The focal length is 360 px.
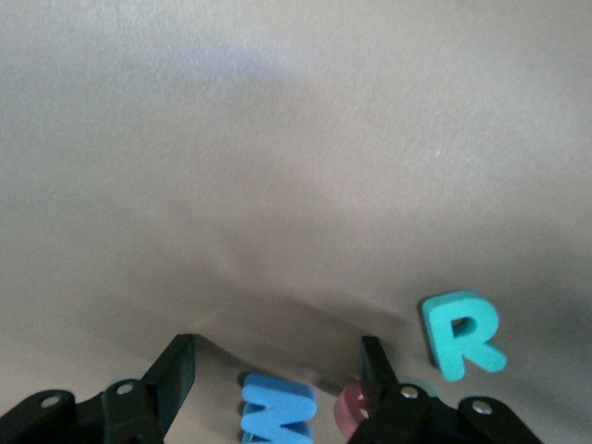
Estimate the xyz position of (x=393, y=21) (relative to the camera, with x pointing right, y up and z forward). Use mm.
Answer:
(32, 68, 119)

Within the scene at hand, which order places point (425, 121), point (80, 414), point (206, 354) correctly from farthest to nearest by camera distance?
point (206, 354) > point (425, 121) > point (80, 414)

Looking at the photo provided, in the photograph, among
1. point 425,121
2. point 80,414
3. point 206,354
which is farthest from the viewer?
point 206,354

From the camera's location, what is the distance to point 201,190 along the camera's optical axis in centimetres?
13.4

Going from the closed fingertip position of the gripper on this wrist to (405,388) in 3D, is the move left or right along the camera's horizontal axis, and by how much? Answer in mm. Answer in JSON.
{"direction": "right", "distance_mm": 44}

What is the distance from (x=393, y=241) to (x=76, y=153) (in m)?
0.12

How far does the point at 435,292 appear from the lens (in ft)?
0.46

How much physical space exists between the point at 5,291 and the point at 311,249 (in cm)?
12.8

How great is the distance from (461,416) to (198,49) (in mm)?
142

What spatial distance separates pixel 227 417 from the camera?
0.517ft

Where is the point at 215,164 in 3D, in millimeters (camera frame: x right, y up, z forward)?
(-31, 23, 132)

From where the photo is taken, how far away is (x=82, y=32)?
0.404 feet

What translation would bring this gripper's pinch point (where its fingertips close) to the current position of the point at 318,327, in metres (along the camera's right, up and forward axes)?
(0.018, 0.021, -0.019)

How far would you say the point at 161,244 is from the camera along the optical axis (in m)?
0.14

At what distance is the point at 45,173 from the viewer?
13.5 centimetres

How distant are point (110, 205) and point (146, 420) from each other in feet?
0.27

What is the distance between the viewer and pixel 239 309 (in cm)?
14.5

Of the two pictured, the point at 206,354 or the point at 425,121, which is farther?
the point at 206,354

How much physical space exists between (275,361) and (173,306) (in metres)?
0.05

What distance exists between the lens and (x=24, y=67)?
0.13 meters

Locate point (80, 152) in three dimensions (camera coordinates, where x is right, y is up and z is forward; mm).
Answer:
(-81, 28, 133)

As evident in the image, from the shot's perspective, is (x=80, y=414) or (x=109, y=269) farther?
(x=109, y=269)

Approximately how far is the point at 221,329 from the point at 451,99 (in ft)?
0.41

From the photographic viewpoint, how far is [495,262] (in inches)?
5.38

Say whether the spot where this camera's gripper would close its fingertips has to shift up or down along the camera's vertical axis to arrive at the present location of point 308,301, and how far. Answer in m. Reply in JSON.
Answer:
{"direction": "up", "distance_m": 0.032}

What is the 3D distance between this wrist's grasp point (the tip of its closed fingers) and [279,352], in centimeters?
1.8
